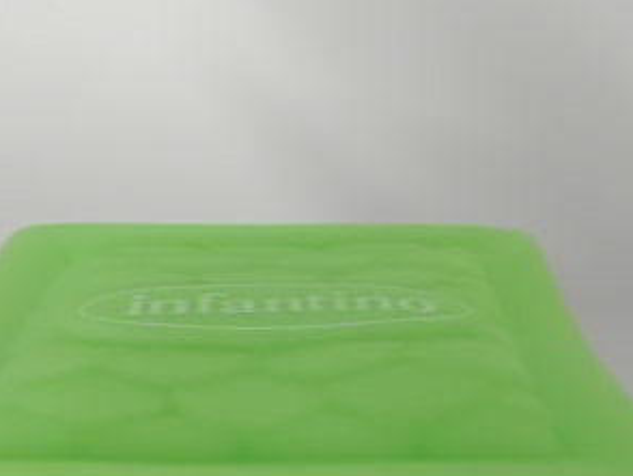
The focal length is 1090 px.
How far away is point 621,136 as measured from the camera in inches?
8.82

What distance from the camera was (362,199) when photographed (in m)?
0.226

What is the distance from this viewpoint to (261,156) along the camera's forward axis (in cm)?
22.2

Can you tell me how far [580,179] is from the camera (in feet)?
0.743

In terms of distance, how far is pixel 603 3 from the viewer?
8.50 inches

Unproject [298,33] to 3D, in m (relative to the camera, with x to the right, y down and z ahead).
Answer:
(-0.004, -0.041, 0.215)

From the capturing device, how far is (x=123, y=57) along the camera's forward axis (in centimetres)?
21.6

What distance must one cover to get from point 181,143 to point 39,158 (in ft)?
0.096

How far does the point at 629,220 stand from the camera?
0.753 ft

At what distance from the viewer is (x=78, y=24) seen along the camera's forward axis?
0.214 m

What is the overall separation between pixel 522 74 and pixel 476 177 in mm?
23

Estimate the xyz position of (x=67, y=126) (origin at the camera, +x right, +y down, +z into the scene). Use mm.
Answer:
(-50, -23, 219)

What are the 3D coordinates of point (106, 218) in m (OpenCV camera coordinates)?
(-0.044, -0.004, 0.225)

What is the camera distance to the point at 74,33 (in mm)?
214
